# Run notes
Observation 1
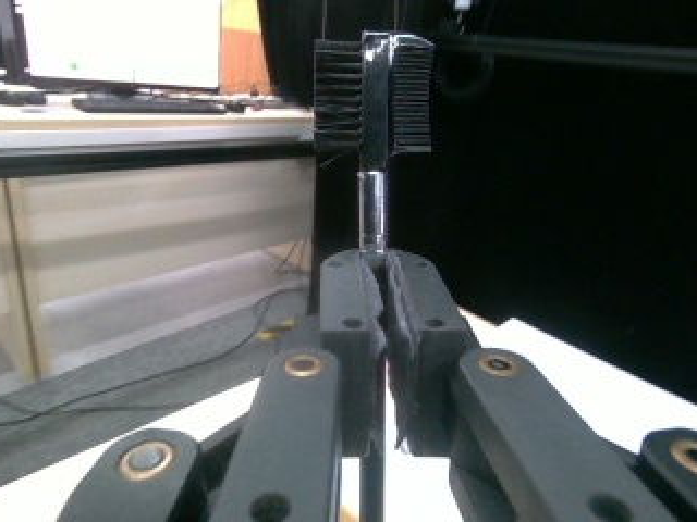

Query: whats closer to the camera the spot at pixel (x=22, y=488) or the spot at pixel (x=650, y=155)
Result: the spot at pixel (x=22, y=488)
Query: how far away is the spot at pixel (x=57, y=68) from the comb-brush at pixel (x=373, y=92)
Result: 1.60 m
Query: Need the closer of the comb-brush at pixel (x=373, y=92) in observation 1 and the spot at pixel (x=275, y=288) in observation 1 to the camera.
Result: the comb-brush at pixel (x=373, y=92) in observation 1
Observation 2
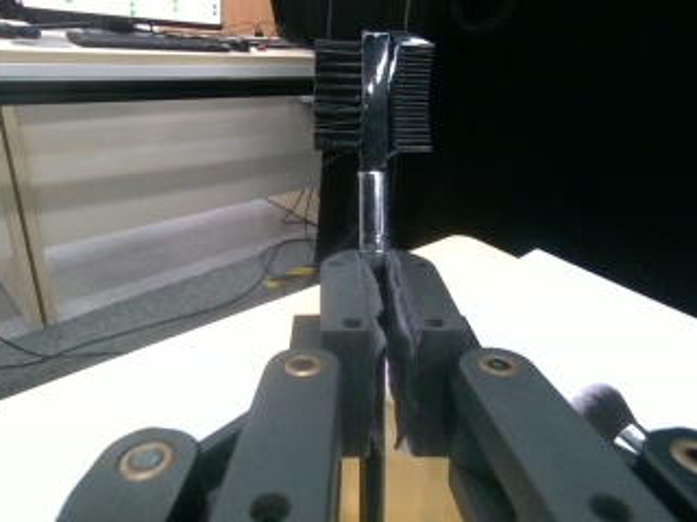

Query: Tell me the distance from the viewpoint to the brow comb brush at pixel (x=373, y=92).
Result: 0.12 m
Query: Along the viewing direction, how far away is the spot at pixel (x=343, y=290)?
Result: 0.09 m
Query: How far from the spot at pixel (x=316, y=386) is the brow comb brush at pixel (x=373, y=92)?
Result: 0.08 m
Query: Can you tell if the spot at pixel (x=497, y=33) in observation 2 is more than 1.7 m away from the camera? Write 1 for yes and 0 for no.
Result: 0
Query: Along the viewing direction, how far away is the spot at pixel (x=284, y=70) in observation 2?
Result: 1.12 m
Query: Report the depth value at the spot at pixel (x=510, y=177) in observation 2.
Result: 1.21 m
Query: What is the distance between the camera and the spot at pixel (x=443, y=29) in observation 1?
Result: 1.30 m
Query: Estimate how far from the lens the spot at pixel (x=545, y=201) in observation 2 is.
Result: 1.16 m
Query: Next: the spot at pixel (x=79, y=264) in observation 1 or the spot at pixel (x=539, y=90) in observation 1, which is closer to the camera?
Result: the spot at pixel (x=539, y=90) in observation 1
